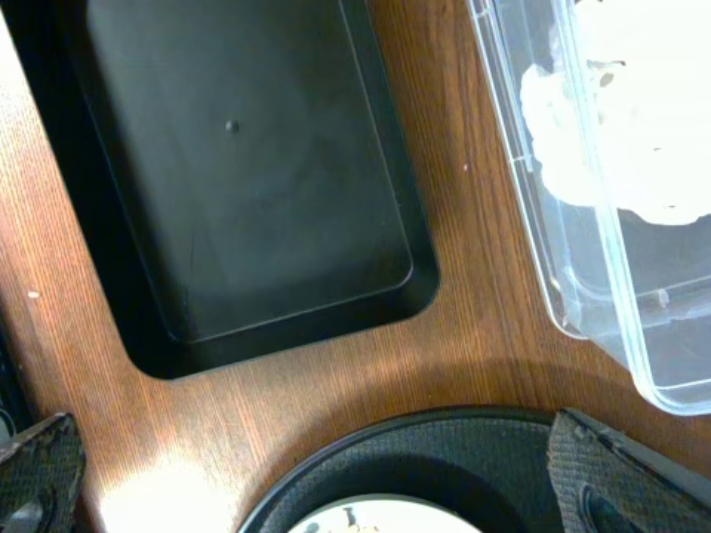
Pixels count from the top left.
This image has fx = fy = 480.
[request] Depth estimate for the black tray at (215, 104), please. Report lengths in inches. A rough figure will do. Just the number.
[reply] 12
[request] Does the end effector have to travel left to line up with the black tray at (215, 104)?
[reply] Yes.
